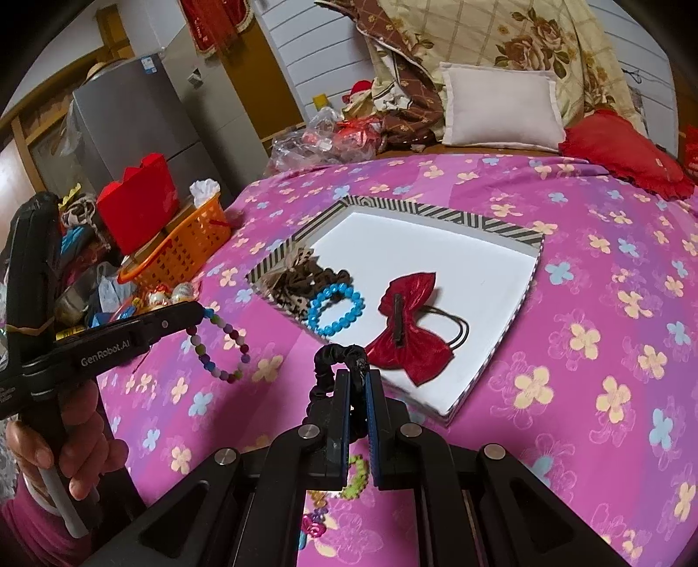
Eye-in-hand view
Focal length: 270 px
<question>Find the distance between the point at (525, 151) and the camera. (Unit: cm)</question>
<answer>That's 55.6 centimeters.</answer>
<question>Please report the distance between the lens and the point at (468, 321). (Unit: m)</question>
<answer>About 0.241 meters from the camera.</answer>
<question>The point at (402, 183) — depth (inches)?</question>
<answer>19.7 inches or so.</answer>
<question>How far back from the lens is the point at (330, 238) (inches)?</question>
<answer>The camera is 16.7 inches from the point at (330, 238).</answer>
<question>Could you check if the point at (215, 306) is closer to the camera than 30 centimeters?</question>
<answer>no</answer>
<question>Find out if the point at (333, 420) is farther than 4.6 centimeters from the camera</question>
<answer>yes</answer>
